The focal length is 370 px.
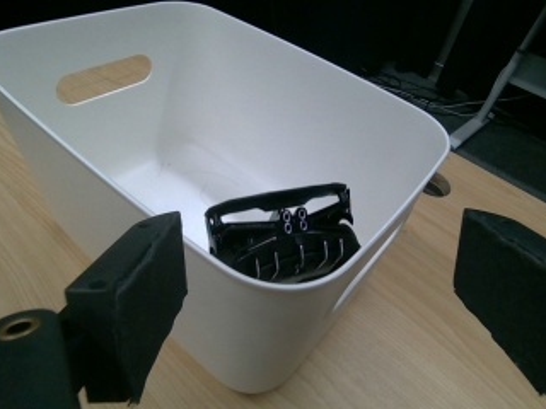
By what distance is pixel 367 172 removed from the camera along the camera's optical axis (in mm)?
289

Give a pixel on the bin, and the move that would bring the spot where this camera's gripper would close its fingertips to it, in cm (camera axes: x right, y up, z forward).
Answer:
(210, 109), offset (-7.5, 10.2, 25.7)

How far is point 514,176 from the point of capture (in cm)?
155.1

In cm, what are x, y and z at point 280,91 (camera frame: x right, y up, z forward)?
(0.7, 9.4, 30.8)

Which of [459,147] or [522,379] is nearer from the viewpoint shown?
[522,379]

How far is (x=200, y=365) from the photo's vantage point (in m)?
0.25

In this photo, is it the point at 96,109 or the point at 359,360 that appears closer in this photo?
the point at 359,360

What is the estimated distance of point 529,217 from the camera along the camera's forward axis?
0.41 metres

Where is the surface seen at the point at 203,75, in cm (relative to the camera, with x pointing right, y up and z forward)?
(-6.4, 12.0, 34.7)

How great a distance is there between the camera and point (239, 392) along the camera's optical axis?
244 millimetres

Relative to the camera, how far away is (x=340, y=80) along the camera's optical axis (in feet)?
0.88

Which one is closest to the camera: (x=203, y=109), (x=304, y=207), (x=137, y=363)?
(x=137, y=363)

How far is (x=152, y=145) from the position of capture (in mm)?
376

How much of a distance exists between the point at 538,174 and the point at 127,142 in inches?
70.90

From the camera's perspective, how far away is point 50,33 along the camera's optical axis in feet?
0.83

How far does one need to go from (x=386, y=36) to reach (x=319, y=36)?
0.49 metres

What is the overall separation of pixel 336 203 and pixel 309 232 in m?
0.02

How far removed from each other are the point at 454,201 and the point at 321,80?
231mm
